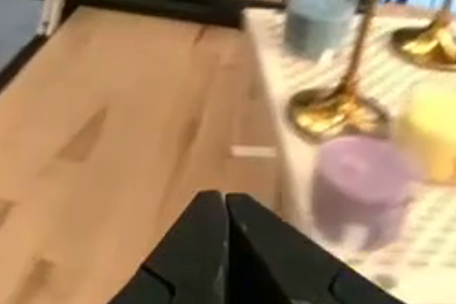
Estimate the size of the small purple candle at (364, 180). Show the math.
True size ~ 5.5 cm
Edge pixels: (351, 248), (372, 140)
Size in pixels = sqrt((372 - 351)**2 + (248 - 140)**2) = 110 px
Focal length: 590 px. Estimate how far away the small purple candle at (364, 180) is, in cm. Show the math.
Depth = focal length * true size / size in pixels = 590 * 5.5 / 110 = 29.5 cm
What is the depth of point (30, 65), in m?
0.730
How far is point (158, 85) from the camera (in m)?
0.712
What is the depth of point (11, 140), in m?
0.603
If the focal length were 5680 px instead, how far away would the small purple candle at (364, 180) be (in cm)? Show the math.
Depth = focal length * true size / size in pixels = 5680 * 5.5 / 110 = 284.0 cm
